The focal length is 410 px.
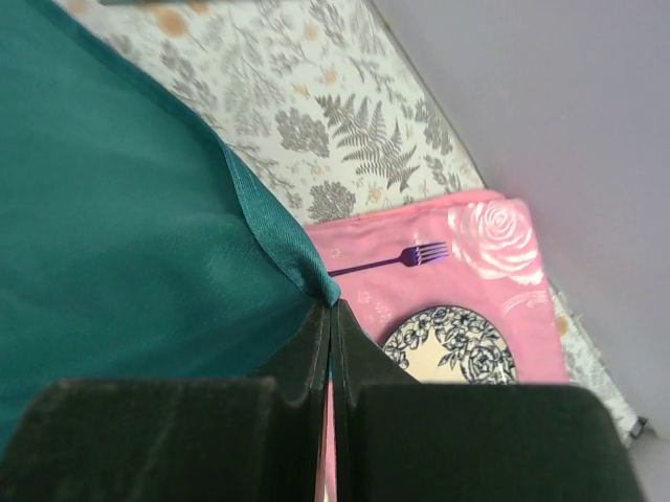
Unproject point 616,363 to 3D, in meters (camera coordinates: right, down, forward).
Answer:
(0.425, 0.163, 0.616)

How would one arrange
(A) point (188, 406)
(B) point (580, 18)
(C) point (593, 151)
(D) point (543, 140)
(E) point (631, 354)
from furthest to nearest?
1. (E) point (631, 354)
2. (D) point (543, 140)
3. (C) point (593, 151)
4. (B) point (580, 18)
5. (A) point (188, 406)

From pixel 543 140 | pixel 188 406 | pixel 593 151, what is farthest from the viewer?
pixel 543 140

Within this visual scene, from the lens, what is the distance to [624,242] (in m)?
0.486

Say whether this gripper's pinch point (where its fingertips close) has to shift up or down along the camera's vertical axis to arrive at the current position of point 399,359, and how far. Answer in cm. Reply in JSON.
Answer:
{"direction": "down", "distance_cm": 10.4}

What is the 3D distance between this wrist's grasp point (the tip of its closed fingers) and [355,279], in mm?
336

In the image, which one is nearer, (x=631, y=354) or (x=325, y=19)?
(x=325, y=19)

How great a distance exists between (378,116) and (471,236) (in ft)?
0.647

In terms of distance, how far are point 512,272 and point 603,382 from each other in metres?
0.255

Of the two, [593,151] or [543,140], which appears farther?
[543,140]

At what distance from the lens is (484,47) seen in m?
0.471

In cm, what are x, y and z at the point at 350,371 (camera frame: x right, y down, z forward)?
(0.3, 2.3, 8.1)

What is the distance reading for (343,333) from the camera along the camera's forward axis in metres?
0.107

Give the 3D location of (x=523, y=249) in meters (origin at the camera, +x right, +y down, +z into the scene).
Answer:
(0.252, -0.008, 0.547)

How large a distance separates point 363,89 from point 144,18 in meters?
0.257

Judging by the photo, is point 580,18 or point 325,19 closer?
point 580,18

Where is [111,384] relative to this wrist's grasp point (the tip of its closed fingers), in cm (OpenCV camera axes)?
(-1.7, -0.8, -11.5)

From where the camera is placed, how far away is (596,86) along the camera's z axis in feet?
1.337

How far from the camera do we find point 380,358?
0.090 m

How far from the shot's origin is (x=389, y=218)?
0.497 m

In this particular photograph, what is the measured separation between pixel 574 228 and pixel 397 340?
10.89 inches

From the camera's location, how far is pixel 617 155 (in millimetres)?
432

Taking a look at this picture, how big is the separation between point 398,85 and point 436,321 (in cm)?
31.1

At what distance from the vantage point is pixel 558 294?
0.610 meters

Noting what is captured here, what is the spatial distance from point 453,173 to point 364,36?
213mm

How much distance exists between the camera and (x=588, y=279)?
561 millimetres

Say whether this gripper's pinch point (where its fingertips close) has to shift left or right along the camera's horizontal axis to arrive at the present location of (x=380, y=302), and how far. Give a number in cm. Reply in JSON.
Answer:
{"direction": "right", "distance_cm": 5.5}
